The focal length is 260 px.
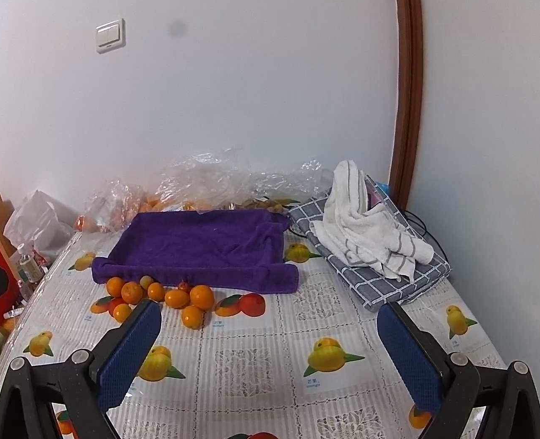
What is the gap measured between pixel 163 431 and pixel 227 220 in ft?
1.516

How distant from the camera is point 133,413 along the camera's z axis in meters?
0.228

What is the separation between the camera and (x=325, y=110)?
0.631m

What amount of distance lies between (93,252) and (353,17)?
88.6cm

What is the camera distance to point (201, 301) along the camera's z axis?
1.243ft

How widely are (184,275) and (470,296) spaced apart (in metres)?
0.597

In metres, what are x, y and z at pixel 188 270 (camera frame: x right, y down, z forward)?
(-0.140, 0.088, 0.427)

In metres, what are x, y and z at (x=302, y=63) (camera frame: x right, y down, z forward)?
(0.081, -0.394, 0.565)

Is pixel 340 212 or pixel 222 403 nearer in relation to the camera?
pixel 222 403

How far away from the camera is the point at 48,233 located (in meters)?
0.570

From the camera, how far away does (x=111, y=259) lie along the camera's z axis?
444 millimetres

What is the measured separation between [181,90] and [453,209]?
0.728m

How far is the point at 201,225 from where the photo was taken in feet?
1.965

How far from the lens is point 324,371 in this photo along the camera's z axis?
295 mm

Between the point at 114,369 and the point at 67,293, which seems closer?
the point at 114,369

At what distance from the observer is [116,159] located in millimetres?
637

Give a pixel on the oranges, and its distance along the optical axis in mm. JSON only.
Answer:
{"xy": [201, 296], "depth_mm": 380}

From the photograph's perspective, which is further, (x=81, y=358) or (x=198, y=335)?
(x=198, y=335)
